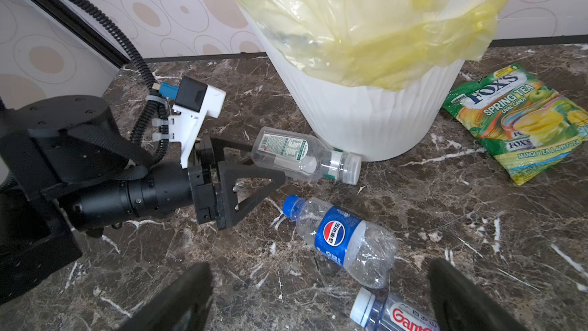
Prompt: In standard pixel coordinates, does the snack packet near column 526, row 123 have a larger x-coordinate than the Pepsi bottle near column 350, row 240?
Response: yes

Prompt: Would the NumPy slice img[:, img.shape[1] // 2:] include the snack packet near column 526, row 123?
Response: yes

